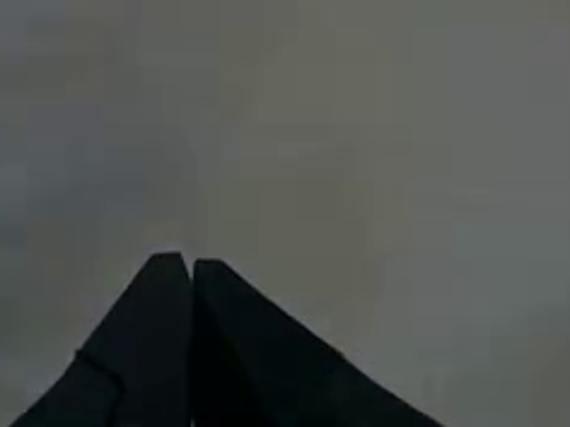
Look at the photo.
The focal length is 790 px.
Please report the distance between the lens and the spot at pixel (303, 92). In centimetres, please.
around 13.6 centimeters
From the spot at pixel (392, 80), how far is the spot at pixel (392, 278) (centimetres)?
around 3.5 centimeters
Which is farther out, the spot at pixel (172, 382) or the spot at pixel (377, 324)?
the spot at pixel (377, 324)
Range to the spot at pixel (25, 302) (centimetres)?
around 12.9 centimeters
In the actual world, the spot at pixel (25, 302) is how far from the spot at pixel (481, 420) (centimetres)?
around 8.8 centimeters
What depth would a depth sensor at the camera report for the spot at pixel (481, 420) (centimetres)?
around 16.0 centimeters
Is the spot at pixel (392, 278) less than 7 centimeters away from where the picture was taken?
nope
